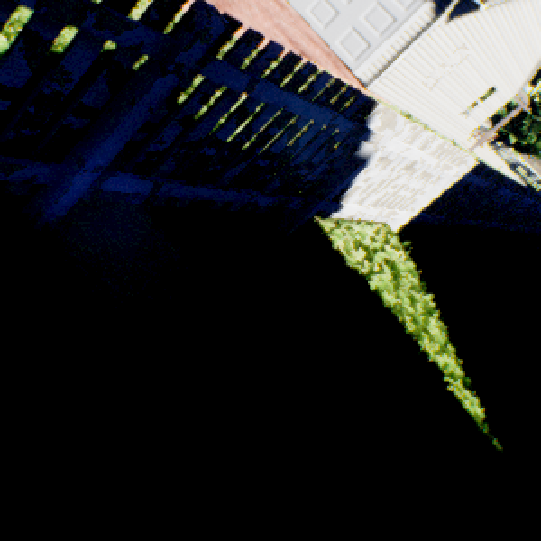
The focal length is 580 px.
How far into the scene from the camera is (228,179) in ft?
12.2

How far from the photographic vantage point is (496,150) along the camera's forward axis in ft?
164

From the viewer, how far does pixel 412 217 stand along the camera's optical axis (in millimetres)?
7581

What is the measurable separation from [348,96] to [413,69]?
13253 mm

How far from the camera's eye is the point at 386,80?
1530cm

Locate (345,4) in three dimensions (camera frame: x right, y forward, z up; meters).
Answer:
(2.15, 15.58, 7.58)

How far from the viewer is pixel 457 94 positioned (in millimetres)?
19287

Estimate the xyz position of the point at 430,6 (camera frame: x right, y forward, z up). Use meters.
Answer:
(4.17, 14.44, 6.90)

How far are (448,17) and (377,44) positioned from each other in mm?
1898

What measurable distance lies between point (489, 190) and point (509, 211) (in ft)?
12.5

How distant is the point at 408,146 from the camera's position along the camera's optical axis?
514 centimetres

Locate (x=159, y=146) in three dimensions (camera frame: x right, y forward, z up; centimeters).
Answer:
(-58, 294, 66)

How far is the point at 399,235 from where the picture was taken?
300 inches

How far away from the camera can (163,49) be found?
7.40 ft

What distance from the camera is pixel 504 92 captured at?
866 inches
